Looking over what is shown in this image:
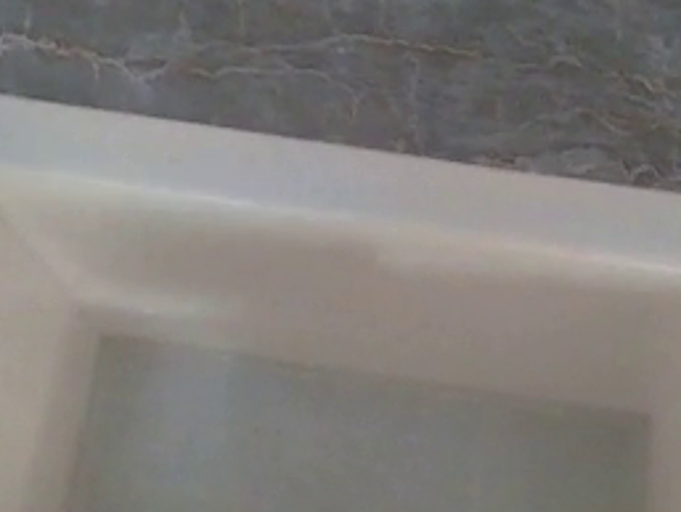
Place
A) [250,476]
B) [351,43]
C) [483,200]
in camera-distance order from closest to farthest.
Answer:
[483,200], [250,476], [351,43]

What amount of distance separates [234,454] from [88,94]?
77 millimetres

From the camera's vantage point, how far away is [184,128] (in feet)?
0.387

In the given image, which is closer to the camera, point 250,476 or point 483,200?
point 483,200

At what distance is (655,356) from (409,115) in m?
0.080

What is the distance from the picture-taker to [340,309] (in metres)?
0.144

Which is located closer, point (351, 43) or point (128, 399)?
point (128, 399)

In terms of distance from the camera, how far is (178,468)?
181 mm

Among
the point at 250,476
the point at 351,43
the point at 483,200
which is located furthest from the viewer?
the point at 351,43

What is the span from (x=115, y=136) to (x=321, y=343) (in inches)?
2.36

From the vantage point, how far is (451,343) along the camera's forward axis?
0.153 m

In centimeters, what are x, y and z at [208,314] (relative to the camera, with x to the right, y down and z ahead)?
(-2.0, 0.9, 16.1)

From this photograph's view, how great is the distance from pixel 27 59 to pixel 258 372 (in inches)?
3.11

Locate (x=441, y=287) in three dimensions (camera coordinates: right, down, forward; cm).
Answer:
(1.2, 0.4, 12.8)

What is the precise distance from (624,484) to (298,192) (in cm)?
9.7

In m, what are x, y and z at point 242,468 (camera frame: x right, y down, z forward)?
(-0.017, 0.037, 0.181)

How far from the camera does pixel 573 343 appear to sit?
0.142 meters

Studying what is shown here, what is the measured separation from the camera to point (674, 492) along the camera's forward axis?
0.561 feet

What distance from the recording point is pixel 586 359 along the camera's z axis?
0.491 feet

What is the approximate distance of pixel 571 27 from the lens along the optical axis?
0.695 ft

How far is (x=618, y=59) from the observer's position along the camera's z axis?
21.0 cm
